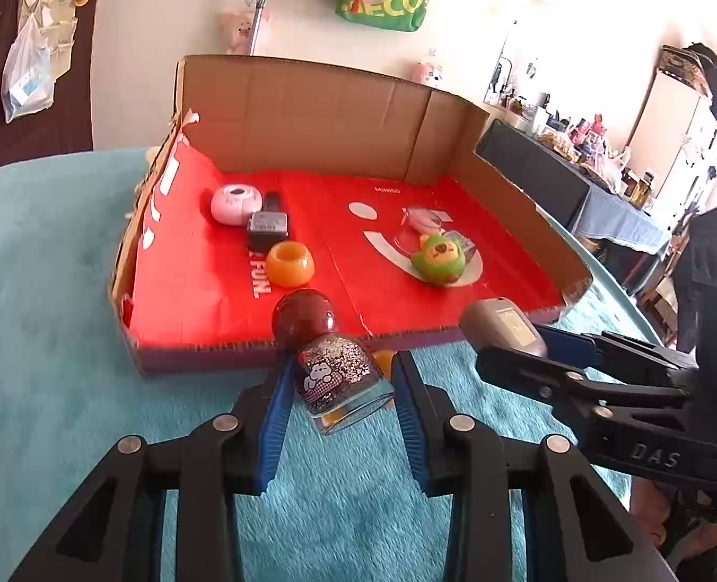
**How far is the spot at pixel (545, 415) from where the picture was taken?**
213 mm

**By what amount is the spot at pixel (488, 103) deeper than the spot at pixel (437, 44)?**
250 mm

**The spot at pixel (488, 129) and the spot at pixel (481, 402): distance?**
1567 mm

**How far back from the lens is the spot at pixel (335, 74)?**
295 mm

